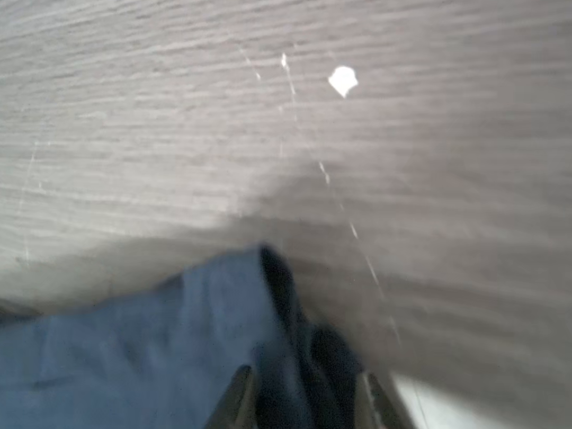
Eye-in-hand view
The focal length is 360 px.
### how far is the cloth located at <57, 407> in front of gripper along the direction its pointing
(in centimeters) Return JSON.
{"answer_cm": 3.1}

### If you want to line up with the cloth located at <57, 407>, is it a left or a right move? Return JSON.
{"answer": "left"}

